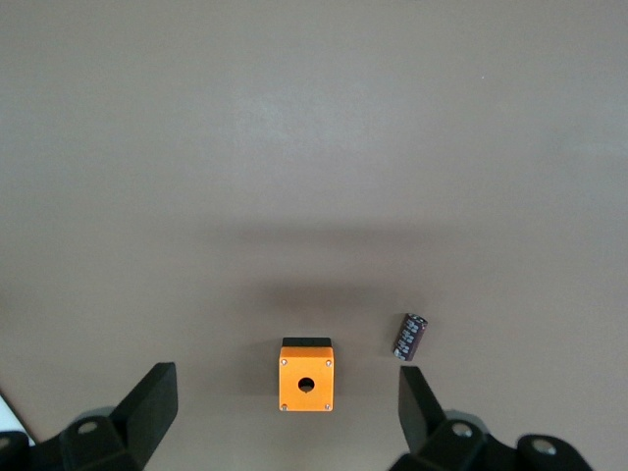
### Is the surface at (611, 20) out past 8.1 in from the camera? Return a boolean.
true

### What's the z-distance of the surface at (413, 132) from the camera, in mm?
About 508 mm.

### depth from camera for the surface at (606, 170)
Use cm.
It's roughly 52.2 cm from the lens.

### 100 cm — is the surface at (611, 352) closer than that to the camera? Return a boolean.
true

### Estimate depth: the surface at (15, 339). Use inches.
The surface at (15, 339) sits about 21.6 in away.

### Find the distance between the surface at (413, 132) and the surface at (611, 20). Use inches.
roughly 11.4 in

